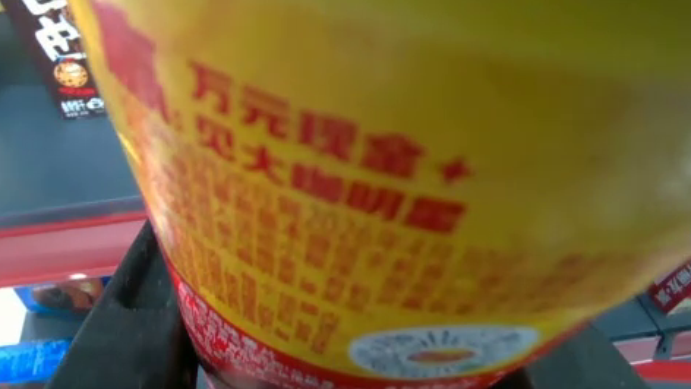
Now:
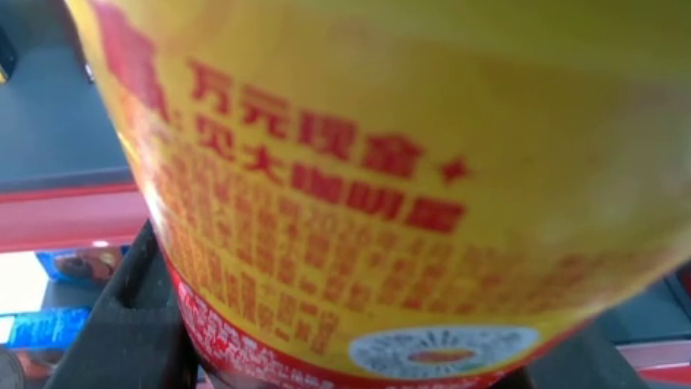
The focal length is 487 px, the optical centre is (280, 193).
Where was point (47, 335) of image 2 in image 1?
[28, 368]
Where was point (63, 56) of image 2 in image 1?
[38, 94]
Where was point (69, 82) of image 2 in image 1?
[45, 120]
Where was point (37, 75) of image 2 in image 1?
[13, 113]
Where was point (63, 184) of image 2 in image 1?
[43, 220]
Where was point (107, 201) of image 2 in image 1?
[87, 234]
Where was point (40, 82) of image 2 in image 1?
[16, 120]
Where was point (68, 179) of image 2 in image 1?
[47, 214]
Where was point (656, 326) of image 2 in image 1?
[620, 326]
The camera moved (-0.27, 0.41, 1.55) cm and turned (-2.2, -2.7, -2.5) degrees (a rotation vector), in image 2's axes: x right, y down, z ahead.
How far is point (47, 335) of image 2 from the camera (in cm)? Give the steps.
Same point in image 1: (28, 368)
Lens distortion: small
Corrected for the turn = (28, 368) rotated by (2.2, 2.7, 2.5) degrees = (53, 333)
Shift in x = 53 - 47 = 6 px, too small to triangulate
Depth ≈ 53.6 cm
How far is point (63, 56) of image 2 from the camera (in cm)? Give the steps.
Same point in image 1: (38, 94)
Lens distortion: small
Corrected for the turn = (38, 94) rotated by (2.2, 2.7, 2.5) degrees = (69, 67)
Shift in y = 67 - 56 = 11 px
Pixels from centre = 67 - 193 = -126 px
Depth = (focal length * move down - pixels from centre * move ahead) / shift = (487 * 0.41 - (-126) * 1.55) / 11 = (199.67 - (-195.3)) / 11 = 394.97 / 11 = 35.9 cm
